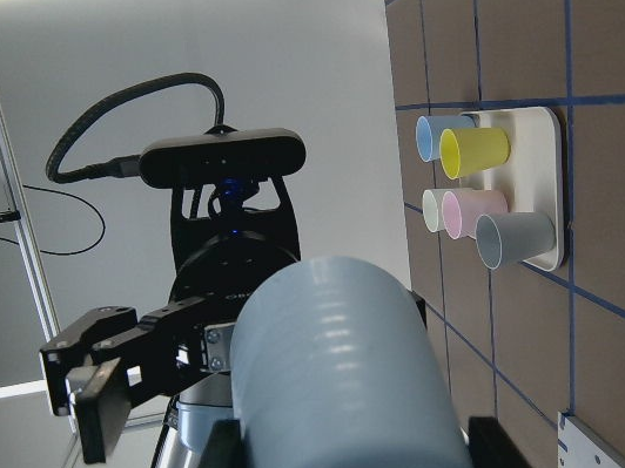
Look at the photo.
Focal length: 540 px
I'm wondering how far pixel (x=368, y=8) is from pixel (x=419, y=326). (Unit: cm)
Estimated: 178 cm.
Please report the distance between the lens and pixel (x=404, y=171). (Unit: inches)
Looks like 53 in.
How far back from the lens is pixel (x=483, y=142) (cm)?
Around 80 cm.
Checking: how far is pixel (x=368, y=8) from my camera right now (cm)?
Roughly 177 cm.
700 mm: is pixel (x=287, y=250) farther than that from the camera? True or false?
False
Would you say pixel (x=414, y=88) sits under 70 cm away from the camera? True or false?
False
